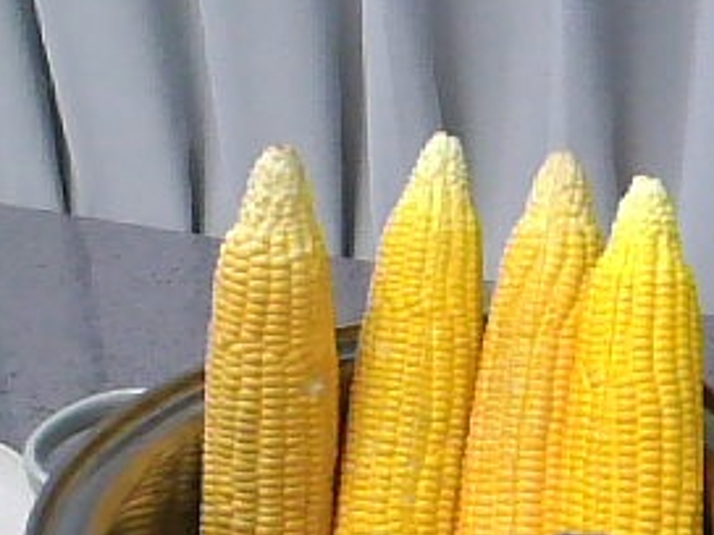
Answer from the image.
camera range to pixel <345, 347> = 50.9 centimeters
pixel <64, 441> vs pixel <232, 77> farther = pixel <232, 77>
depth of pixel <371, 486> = 47.0 centimeters
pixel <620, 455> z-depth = 41.3 centimeters
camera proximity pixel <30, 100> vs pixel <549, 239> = pixel <549, 239>
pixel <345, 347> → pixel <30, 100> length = 60.4 centimeters
